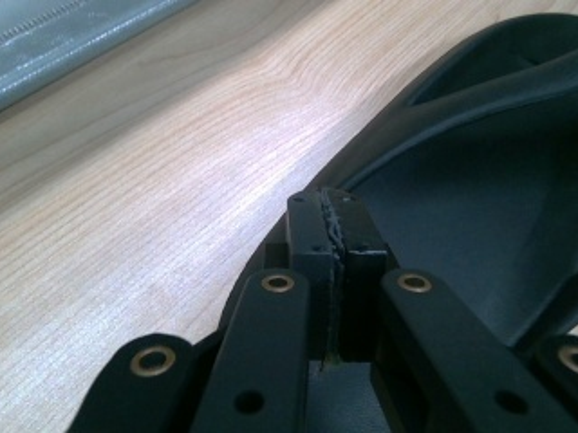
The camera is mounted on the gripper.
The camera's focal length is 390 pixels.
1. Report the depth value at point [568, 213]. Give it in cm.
19 centimeters
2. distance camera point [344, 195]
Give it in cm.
11 centimeters
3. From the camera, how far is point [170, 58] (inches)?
7 inches
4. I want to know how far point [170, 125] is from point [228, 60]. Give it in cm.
5 centimeters
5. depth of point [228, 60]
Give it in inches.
7 inches
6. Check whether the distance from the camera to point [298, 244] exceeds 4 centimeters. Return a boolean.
True
